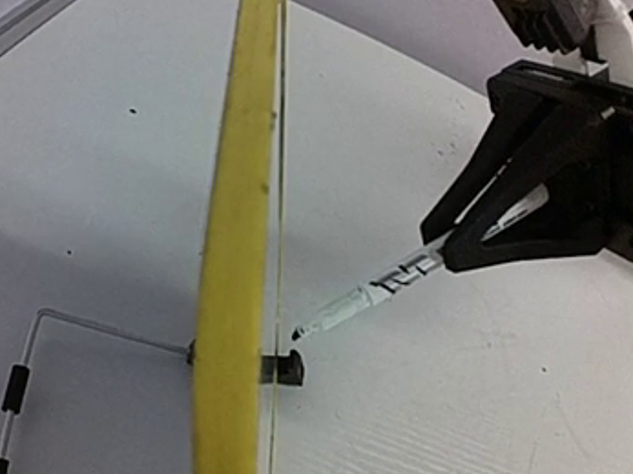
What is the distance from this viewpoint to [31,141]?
0.44 meters

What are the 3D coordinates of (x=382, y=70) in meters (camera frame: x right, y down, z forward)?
(0.075, -0.184, 0.672)

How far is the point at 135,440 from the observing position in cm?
33.2

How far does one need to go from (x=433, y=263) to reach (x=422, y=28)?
0.56 m

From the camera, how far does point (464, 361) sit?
456 mm

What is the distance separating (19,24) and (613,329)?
2.089 ft

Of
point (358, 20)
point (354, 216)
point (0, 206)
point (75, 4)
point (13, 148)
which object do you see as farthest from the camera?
point (358, 20)

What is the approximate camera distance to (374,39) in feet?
2.46

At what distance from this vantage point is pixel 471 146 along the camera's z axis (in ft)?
2.10

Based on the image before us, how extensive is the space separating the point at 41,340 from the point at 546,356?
1.271 ft

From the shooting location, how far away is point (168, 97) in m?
0.52

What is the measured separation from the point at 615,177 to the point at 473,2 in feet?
1.68

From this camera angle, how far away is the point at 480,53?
721 millimetres

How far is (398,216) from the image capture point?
0.53 meters

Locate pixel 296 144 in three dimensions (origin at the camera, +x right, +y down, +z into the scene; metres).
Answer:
(-0.017, -0.081, 0.540)

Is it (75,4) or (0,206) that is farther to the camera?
(75,4)

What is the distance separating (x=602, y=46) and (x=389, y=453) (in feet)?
0.90

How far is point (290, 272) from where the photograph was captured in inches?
17.73

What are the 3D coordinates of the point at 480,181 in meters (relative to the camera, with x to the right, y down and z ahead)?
(0.066, -0.022, 0.242)

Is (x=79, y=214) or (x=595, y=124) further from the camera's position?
(x=79, y=214)

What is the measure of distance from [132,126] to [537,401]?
391 millimetres

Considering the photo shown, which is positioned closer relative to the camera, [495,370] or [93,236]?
[93,236]

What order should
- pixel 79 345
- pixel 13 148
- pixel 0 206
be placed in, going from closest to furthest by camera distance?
pixel 79 345 → pixel 0 206 → pixel 13 148
